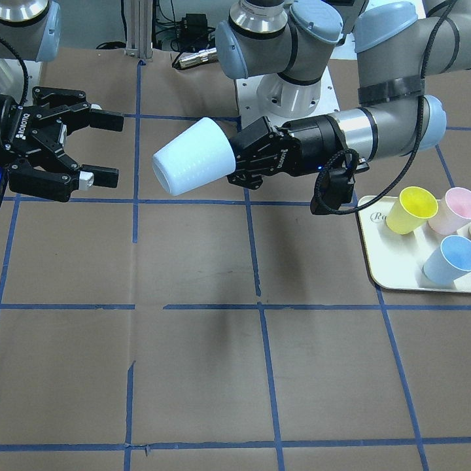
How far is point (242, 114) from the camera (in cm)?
109.1
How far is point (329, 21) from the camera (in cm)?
92.3
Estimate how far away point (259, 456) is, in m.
0.74
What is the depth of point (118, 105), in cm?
110.0
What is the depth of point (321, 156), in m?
0.59
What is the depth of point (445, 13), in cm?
60.9
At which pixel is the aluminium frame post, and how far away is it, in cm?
(139, 13), 109.2 cm
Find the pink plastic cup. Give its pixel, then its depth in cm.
(459, 206), 94.3 cm
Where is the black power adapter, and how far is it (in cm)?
(192, 31), 226.4 cm
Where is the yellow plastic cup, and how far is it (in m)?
(409, 212), 0.899 m
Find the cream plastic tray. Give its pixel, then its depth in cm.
(395, 261), 91.6 cm
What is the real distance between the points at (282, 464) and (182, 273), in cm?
37.1
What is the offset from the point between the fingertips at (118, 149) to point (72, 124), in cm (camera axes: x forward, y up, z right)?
1.5, 3.1, -5.3
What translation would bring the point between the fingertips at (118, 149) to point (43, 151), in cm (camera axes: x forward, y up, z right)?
-3.7, -0.9, -7.2
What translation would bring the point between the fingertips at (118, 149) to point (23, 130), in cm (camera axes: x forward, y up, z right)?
-2.8, 1.4, -9.5
